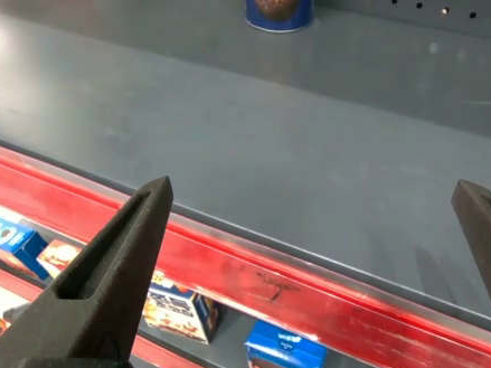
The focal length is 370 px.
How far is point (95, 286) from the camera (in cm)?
8.0
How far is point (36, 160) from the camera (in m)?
0.26
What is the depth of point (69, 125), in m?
0.29
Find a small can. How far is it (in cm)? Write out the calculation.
Pixel: (284, 18)
Opposite edges: (246, 16), (312, 16)
Size in pixels = 312 - 246 = 66 px
Physical size ≈ 6.8 cm
Depth = focal length × physical size / size in pixels = 370 × 6.8 / 66 = 38.1 cm
